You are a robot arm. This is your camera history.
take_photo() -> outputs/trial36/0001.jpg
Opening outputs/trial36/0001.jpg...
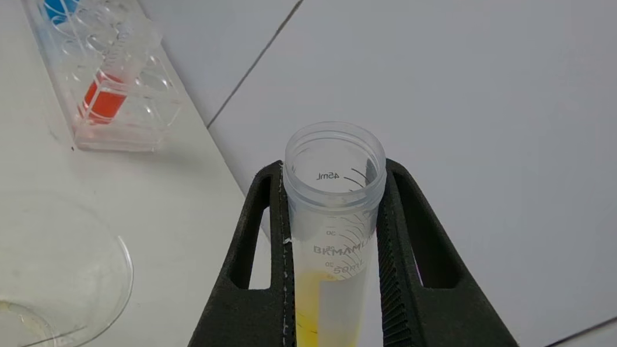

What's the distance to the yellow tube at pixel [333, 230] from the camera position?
15.0 centimeters
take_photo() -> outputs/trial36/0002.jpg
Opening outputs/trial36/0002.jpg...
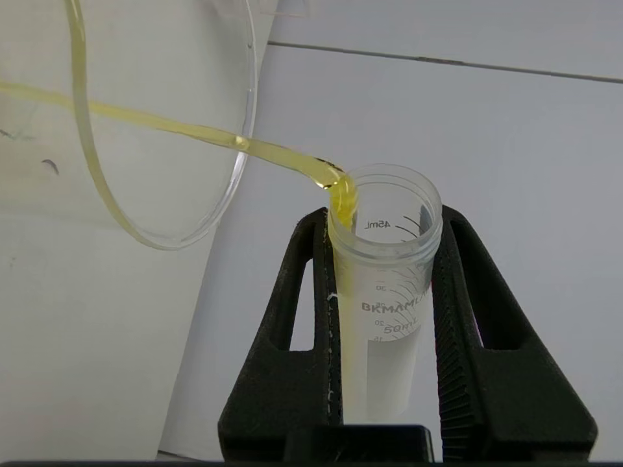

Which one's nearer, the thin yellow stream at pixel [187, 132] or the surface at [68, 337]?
The surface at [68, 337]
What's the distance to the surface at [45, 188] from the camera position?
20.0 centimeters
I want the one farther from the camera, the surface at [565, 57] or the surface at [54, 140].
The surface at [565, 57]
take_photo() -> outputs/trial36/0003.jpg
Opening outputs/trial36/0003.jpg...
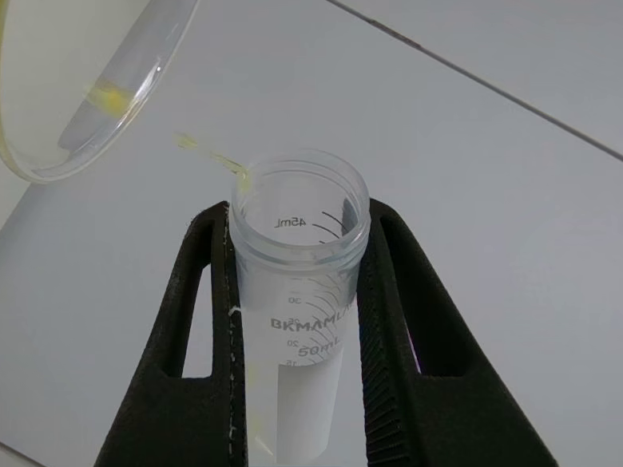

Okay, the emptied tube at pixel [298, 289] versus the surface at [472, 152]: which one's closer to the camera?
The emptied tube at pixel [298, 289]
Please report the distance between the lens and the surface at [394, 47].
41.7 centimeters
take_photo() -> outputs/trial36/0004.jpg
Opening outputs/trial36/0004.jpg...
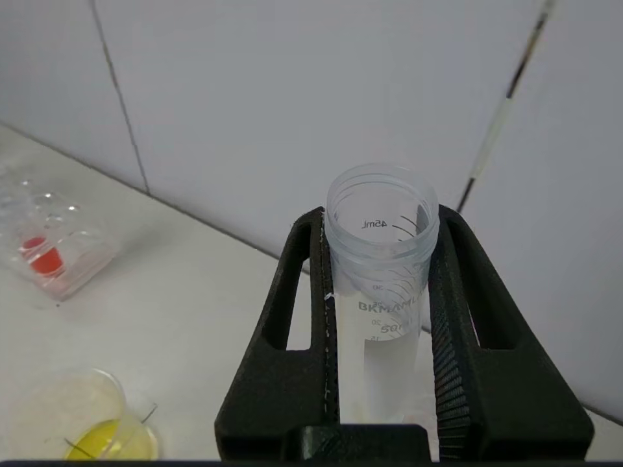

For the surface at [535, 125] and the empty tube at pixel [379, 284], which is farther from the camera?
The surface at [535, 125]
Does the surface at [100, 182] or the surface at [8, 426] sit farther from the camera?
The surface at [100, 182]
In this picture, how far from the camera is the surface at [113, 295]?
48.5 centimeters
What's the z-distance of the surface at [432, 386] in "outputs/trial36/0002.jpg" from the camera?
34.0 centimeters
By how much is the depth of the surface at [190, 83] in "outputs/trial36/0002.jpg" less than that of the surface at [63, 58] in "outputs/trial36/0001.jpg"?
9.2 centimeters
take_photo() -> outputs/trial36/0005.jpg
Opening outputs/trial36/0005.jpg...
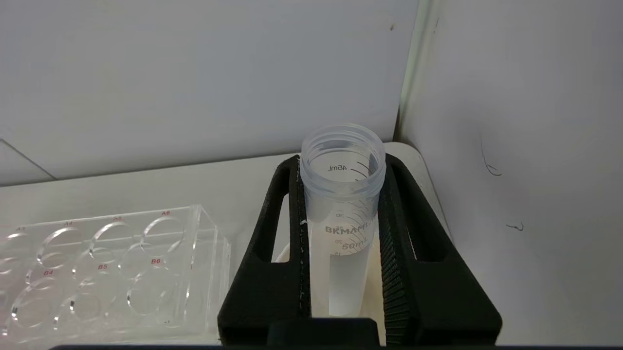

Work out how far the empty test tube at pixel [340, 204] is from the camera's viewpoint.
14.1 centimeters
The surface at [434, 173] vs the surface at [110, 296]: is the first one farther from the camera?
Yes
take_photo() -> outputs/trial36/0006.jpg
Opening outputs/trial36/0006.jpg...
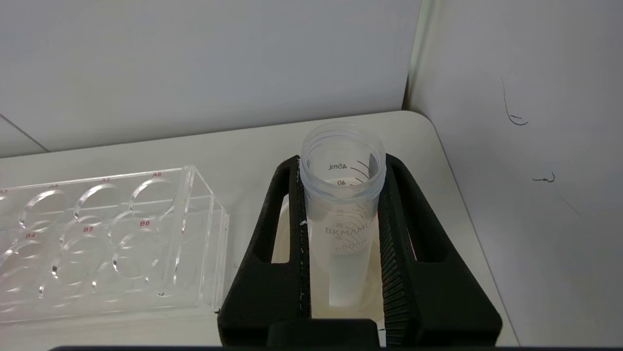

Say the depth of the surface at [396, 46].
28.3 centimeters
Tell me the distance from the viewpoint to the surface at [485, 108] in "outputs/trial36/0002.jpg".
38.5 centimeters
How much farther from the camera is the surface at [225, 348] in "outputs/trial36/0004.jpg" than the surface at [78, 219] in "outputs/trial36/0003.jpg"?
10.0 centimeters
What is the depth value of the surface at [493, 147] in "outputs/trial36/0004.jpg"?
30.8 centimeters
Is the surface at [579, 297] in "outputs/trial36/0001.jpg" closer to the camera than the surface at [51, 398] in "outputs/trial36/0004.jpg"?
Yes
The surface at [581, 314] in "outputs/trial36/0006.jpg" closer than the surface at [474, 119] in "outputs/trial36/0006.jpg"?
Yes
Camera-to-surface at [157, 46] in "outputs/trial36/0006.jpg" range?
26.1 centimeters
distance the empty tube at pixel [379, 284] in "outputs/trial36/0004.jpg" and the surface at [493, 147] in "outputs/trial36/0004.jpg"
21.2 centimeters
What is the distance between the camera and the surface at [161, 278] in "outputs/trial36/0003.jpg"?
35.1 centimeters
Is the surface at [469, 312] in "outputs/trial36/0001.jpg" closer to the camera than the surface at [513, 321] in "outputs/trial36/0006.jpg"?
Yes
